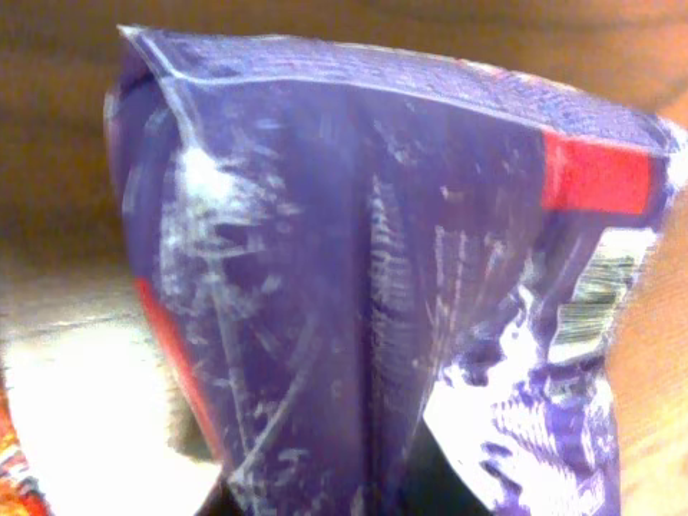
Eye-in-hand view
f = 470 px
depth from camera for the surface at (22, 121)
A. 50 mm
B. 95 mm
B. 95 mm
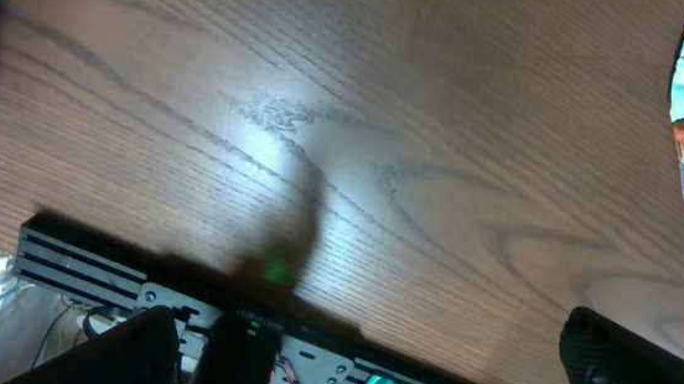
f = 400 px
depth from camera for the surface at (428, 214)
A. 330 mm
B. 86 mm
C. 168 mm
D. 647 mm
A. 330 mm
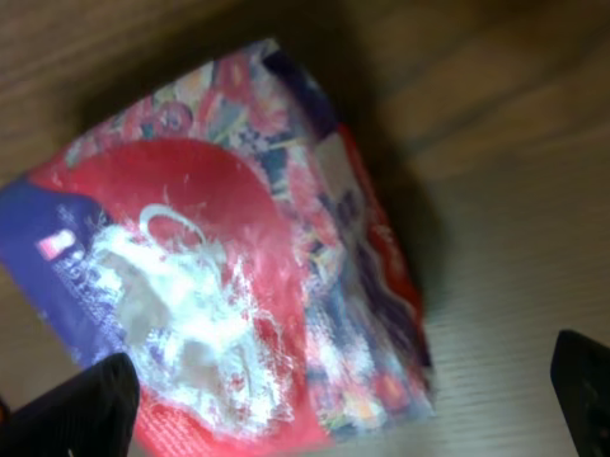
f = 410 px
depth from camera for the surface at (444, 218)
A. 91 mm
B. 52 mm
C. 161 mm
C. 161 mm
